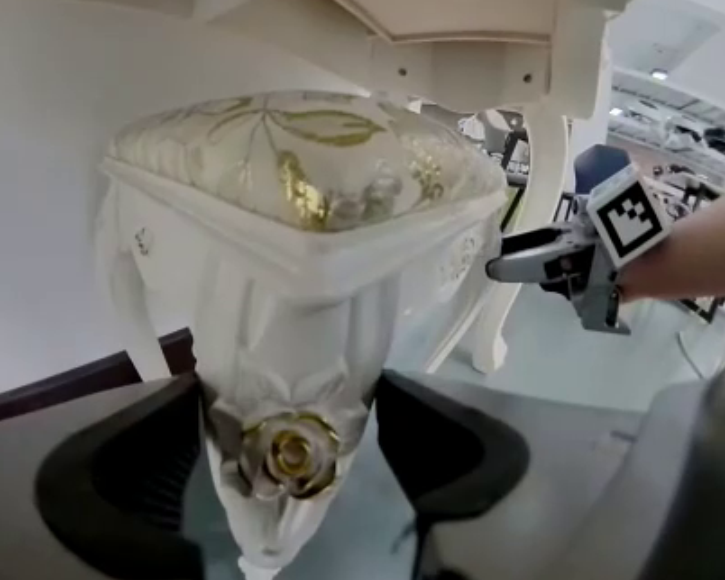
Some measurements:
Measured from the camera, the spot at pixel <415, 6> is 27.2 cm away.
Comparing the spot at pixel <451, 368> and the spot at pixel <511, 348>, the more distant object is the spot at pixel <511, 348>.
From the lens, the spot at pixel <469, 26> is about 30.9 cm away.
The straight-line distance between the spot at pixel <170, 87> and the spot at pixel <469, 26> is 44.4 cm.
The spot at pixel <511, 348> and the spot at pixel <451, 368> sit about 23.4 cm from each other.
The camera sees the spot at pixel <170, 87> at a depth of 20.2 cm.
